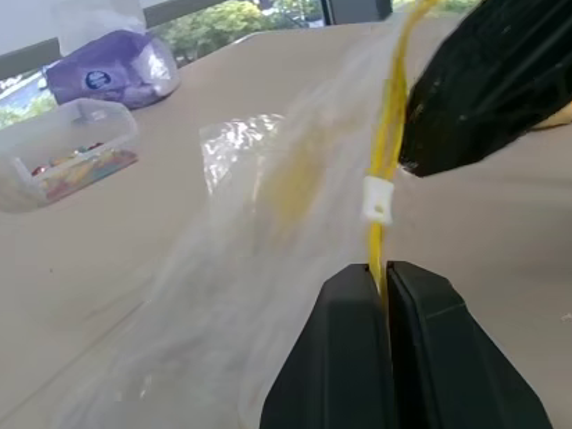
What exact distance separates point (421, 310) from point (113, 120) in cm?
43.3

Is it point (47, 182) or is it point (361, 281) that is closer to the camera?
point (361, 281)

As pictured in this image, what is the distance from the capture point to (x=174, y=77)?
615 millimetres

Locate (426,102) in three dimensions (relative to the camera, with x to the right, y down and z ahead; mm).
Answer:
(30, -24, 118)

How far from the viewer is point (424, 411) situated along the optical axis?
62 mm

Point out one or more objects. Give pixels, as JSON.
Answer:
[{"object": "clear plastic bag", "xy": [231, 347]}]

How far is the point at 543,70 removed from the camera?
11.1 cm

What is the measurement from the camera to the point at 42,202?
41.9cm

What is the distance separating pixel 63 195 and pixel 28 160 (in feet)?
0.26

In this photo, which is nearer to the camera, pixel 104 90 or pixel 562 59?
pixel 562 59

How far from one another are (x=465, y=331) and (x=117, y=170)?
403 millimetres

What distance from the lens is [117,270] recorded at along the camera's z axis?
297 millimetres

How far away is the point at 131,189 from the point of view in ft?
1.32

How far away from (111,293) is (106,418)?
90 mm

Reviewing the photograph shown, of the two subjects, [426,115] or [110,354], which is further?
[110,354]

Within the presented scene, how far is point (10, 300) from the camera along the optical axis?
29.8 cm

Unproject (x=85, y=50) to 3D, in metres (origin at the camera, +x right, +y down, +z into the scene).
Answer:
(-0.202, -0.165, 0.578)

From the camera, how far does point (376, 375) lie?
6.5 centimetres
